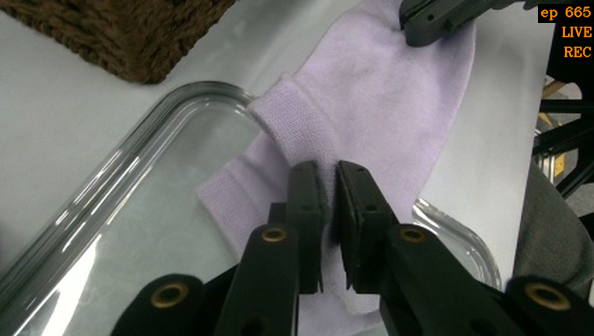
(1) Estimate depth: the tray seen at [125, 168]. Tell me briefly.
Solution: 13.0 cm from the camera.
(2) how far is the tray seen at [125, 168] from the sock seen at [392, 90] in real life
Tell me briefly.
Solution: 13.1 cm
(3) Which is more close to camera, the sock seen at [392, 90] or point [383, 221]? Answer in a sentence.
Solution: Point [383, 221] is nearer.
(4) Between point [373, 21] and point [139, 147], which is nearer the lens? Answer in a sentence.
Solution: Point [139, 147] is the nearer one.
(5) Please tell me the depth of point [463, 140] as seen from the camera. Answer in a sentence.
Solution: I'd say 20.0 cm.
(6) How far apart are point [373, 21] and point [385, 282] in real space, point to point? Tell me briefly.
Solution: Approximately 13.9 cm.
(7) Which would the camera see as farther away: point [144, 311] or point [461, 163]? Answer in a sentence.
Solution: Point [461, 163] is further.
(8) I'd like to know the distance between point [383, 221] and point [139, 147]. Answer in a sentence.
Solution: I'd say 11.1 cm.
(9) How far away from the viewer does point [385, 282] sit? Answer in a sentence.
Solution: It's 7.3 cm away.
